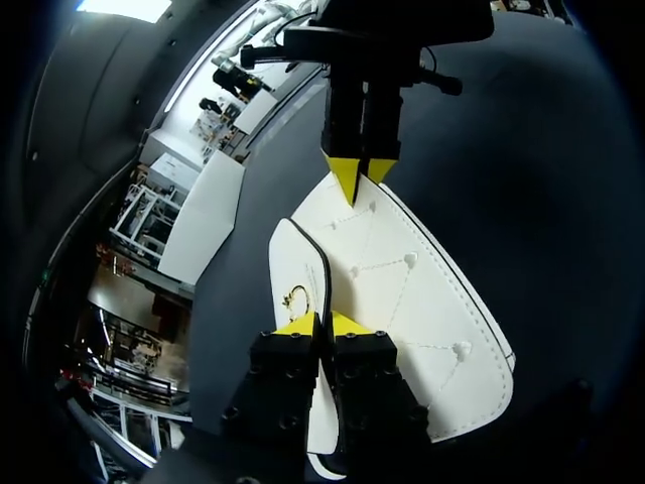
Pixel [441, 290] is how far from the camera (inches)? 3.2 inches.
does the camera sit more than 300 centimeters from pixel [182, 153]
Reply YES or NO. YES.
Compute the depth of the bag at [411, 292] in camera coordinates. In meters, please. 0.095 meters.
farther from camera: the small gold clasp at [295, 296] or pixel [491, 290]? The small gold clasp at [295, 296].
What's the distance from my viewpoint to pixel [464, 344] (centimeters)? 6.5 centimeters.
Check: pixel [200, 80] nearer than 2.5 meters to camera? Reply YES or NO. NO.
